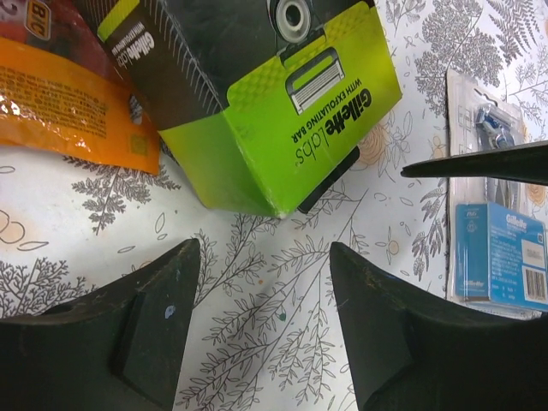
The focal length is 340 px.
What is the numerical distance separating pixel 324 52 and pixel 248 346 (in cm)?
13.4

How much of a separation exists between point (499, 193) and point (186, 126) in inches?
10.69

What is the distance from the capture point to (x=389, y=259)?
8.35 inches

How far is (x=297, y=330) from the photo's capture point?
17.4 cm

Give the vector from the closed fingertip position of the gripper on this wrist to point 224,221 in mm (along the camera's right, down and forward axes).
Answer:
(-19, -12, 15)

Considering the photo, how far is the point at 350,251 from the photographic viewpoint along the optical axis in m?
0.13

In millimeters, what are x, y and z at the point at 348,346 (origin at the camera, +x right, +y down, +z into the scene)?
(29, 48, 117)

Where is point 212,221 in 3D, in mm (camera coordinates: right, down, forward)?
(-26, 6, 161)

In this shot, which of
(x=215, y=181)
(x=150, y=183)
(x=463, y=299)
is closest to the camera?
(x=215, y=181)

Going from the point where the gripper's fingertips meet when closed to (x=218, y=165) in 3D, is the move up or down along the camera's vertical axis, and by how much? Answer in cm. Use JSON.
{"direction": "up", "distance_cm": 3.3}

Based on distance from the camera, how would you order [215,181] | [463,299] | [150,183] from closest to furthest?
[215,181] → [150,183] → [463,299]

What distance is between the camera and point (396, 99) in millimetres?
162

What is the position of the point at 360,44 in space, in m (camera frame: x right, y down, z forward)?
(0.041, -0.071, 0.144)

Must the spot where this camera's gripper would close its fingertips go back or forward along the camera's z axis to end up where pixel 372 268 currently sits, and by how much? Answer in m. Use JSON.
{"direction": "back", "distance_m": 0.041}

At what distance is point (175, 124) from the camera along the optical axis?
0.392 ft

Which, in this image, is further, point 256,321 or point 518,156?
point 256,321

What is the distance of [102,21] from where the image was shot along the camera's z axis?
0.11m

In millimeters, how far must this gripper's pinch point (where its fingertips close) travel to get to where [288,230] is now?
34

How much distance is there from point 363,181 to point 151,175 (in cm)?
12.8

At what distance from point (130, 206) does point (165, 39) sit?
7.5 cm

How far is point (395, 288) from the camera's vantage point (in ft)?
0.30

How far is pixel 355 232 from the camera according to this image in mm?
203

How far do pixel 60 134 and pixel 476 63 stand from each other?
1.098 ft

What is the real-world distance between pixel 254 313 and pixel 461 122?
0.23 meters

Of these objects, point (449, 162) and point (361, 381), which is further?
point (449, 162)

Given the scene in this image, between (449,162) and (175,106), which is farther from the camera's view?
(449,162)

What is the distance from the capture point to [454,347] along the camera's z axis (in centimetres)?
5.1
